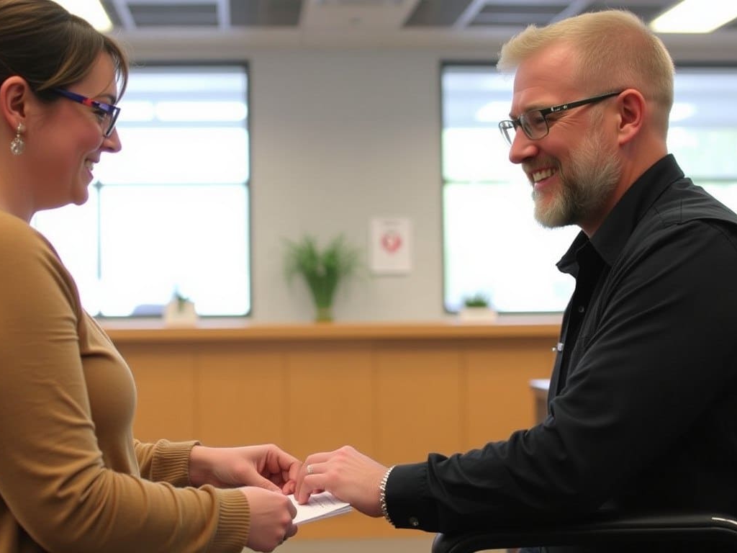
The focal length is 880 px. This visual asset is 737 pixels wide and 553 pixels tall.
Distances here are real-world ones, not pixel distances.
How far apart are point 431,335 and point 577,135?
206 centimetres

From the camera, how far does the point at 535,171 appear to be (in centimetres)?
152

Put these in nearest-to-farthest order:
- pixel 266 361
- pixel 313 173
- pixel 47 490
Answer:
pixel 47 490 < pixel 266 361 < pixel 313 173

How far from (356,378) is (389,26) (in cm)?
393

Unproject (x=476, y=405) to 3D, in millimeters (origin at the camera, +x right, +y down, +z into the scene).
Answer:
(422, 505, 3465)

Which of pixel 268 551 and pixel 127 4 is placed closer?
pixel 268 551

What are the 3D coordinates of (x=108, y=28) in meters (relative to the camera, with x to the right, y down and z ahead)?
(-1.86, -1.77, 6.21)

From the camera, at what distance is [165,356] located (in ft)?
11.1

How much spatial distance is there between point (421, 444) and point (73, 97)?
2.61 m

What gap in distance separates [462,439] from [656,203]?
2226mm

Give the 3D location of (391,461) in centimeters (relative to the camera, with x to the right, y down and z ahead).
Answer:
(9, 72, 344)

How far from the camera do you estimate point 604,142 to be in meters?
1.42

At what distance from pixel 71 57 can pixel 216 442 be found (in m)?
2.53

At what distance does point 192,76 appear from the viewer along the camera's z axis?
24.0ft

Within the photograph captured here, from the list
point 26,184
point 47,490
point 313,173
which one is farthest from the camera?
point 313,173

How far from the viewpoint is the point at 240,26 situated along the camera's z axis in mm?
6583

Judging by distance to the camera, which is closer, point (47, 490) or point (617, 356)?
point (47, 490)

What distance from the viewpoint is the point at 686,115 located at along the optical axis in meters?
7.65

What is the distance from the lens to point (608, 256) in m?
1.38

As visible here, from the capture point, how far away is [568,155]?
144 cm

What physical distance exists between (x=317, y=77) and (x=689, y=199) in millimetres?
6185

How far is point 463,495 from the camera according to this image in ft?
3.81

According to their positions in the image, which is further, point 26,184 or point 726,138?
point 726,138
